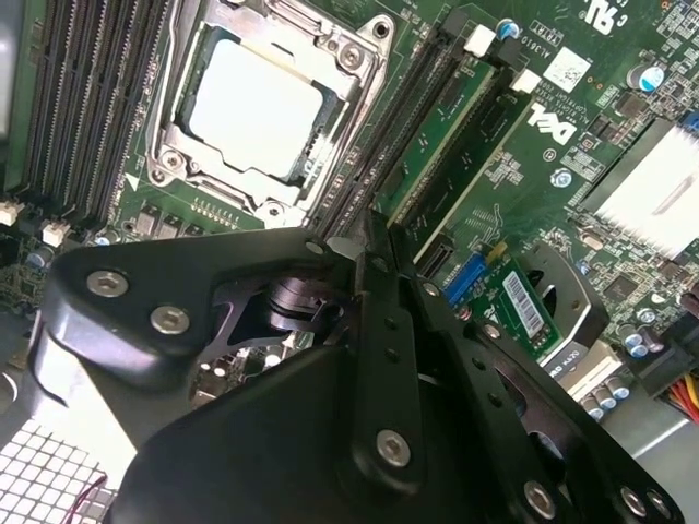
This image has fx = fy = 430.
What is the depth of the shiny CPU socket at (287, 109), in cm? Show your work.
Actual span ≈ 7.0 cm
Opposite edges: (179, 74), (356, 131)
Span in the image = √((356 - 179)² + (131 - 74)²) = 186 px
Depth = focal length × actual span / span in the image = 430 × 7.0 / 186 = 16.2 cm
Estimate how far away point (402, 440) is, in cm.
6.7
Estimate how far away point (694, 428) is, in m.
0.20
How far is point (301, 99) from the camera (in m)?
0.16
